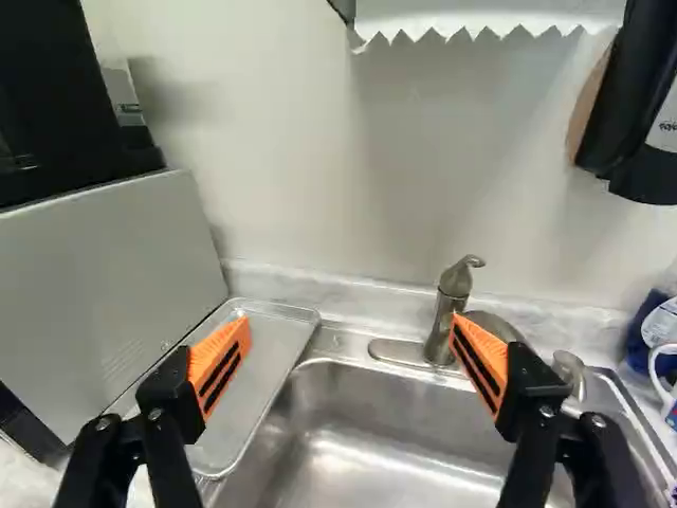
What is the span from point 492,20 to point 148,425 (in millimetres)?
327

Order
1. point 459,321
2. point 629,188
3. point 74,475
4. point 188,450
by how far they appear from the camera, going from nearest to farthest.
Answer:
point 74,475 < point 459,321 < point 629,188 < point 188,450

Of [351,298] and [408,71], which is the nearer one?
[408,71]

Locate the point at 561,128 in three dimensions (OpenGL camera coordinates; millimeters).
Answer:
(300, 194, -350)

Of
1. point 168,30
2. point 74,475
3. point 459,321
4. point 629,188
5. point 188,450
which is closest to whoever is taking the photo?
point 74,475

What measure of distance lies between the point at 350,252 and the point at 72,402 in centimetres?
47.3

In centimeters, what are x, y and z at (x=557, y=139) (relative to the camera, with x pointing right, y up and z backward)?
(30.1, 18.2, -35.6)

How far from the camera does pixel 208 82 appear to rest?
437 mm

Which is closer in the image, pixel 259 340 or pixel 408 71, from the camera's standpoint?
pixel 408 71

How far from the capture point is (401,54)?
0.356 m

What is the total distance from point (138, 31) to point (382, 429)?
2.823 ft

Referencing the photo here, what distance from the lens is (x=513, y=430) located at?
111 mm

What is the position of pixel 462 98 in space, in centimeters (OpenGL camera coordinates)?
(16.5, 24.2, -36.3)

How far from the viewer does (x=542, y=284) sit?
0.463 meters

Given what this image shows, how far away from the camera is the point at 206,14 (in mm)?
386

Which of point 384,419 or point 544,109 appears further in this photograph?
point 384,419

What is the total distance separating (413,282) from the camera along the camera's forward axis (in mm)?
529

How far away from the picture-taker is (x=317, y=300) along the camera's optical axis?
0.577 meters

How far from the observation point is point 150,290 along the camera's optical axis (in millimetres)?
406

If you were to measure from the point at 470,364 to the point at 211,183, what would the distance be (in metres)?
0.584

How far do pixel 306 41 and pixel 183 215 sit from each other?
34.7 centimetres

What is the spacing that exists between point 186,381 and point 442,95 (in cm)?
44.8

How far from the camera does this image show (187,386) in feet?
0.369
